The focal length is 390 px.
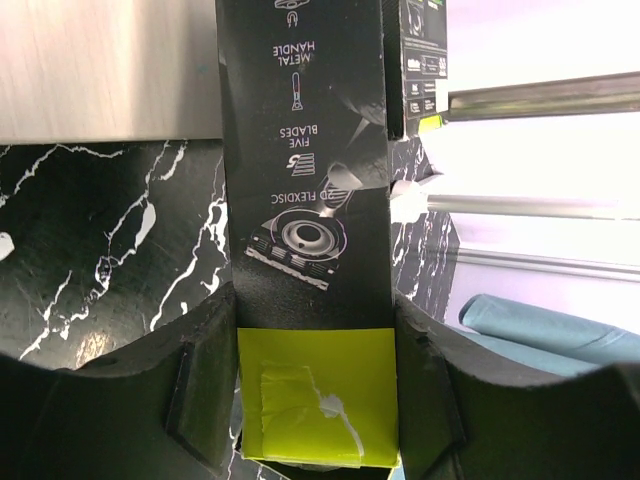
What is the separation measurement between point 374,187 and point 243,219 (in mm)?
43

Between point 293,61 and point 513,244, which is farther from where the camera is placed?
point 513,244

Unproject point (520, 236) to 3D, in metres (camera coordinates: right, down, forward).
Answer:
(0.421, -0.015, 0.821)

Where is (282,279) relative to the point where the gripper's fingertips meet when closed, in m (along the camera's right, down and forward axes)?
(-0.011, -0.008, -0.024)

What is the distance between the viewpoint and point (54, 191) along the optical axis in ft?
0.605

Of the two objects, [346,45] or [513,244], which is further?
[513,244]

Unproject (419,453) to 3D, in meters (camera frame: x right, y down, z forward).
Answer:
(0.025, 0.053, 0.098)

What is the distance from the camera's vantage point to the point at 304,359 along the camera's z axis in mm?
125

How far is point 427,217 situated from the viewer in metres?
0.691

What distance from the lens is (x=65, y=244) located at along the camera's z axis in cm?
19.1

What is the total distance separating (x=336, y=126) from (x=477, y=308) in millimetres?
648

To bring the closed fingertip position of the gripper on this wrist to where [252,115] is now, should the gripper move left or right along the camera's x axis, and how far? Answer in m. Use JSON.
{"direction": "left", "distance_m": 0.020}

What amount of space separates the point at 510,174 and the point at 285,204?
2.010 feet

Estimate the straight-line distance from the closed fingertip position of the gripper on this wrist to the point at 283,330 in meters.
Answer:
0.027

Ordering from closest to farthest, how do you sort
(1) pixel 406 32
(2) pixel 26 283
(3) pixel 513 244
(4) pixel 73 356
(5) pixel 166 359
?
(5) pixel 166 359
(2) pixel 26 283
(4) pixel 73 356
(1) pixel 406 32
(3) pixel 513 244

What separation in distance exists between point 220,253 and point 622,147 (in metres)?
0.540

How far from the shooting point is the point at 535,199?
0.463 m

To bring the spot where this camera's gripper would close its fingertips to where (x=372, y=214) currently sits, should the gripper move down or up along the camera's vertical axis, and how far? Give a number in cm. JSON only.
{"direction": "up", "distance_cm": 2.8}

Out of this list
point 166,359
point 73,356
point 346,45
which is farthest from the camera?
point 73,356

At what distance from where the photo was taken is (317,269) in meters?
0.124

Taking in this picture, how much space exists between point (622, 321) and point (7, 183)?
3.187 ft

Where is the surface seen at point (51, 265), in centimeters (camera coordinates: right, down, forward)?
(-13.0, 1.1, 18.6)

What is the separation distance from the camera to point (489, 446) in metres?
0.062

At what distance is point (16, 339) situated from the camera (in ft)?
0.580

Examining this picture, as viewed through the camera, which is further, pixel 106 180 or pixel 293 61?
pixel 106 180

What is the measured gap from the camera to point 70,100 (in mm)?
128

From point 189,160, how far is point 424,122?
0.159 m
